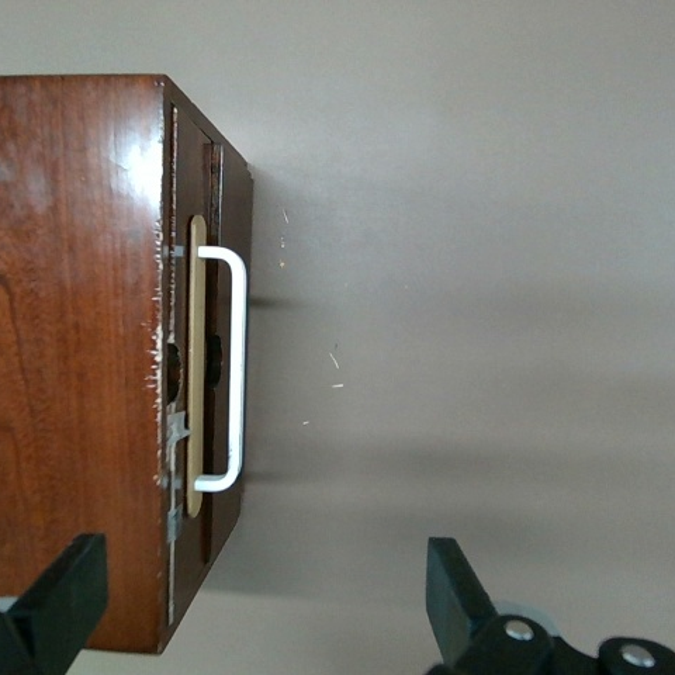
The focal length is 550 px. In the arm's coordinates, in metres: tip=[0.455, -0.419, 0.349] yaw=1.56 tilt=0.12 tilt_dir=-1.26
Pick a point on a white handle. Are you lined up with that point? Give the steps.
White handle: at (208, 481)
Going straight down, the gripper lands at: (334, 362)
Gap right in the image: about -0.076 m
Gap up in the image: about -0.056 m
Image right, in the arm's axes = (cos(yaw), sin(yaw)) = (cos(1.56), sin(1.56)) = (0.011, 1.000)
Image up, in the arm's axes = (-sin(yaw), cos(yaw)) = (-1.000, 0.011)
Move = gap right * image right + gap up * image up = -0.076 * (0.011, 1.000) + (-0.056) * (-1.000, 0.011) = (0.055, -0.077) m
Goal = tip + move = (0.455, -0.419) + (0.055, -0.077) = (0.510, -0.496) m
Distance to move = sqrt(0.055^2 + (-0.077)^2) = 0.095 m
Lined up (within 0.02 m)? 0.095 >= 0.02, so no
